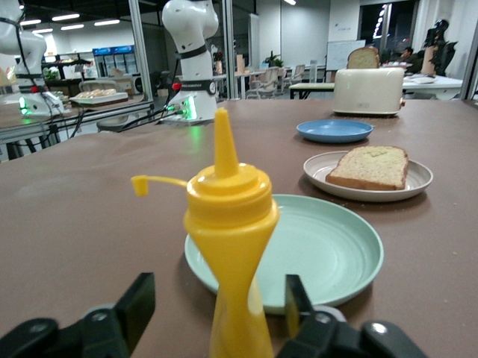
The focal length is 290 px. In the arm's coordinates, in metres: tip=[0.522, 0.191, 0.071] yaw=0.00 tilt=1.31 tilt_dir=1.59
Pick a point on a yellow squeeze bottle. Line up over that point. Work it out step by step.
Yellow squeeze bottle: pixel (231, 224)
Going straight down, the gripper lands at: (221, 285)
Offset right in the picture ≈ 0.010 m
Offset up in the picture ≈ -0.028 m (measured parallel to the ground, though from here the point appears above the landing spot)
Picture right, in the arm's axes = (cos(yaw), sin(yaw)) = (cos(0.00), sin(0.00)) = (1.000, 0.000)
Picture up, in the arm's axes = (-sin(yaw), cos(yaw)) = (0.000, 1.000)
Move = offset right × picture right + offset up × picture up = 0.010 × (1.000, 0.000) + (-0.028) × (0.000, 1.000) = (0.010, -0.028) m
New position = tip + move = (0.522, 0.191) + (0.010, -0.028) = (0.532, 0.163) m
Length of the move = √(0.010² + (-0.028)²) = 0.030 m
Already lined up (within 0.02 m)? 0.030 ≥ 0.02, so no
